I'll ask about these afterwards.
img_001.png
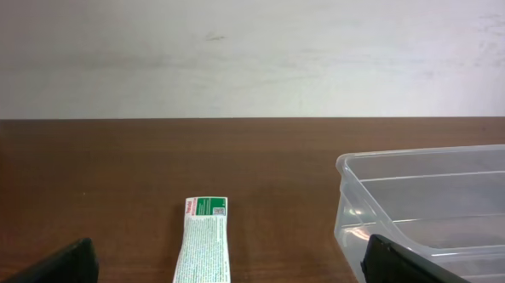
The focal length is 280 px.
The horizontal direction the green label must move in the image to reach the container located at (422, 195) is right.
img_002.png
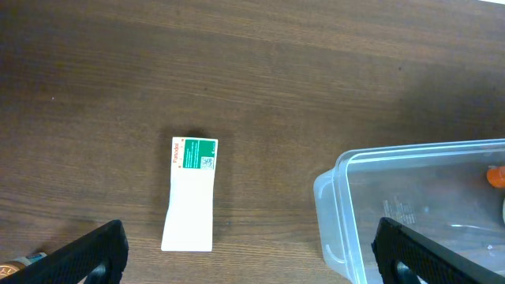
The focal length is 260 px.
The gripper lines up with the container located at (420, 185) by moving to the right.
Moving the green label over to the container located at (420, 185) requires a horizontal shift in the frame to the right.
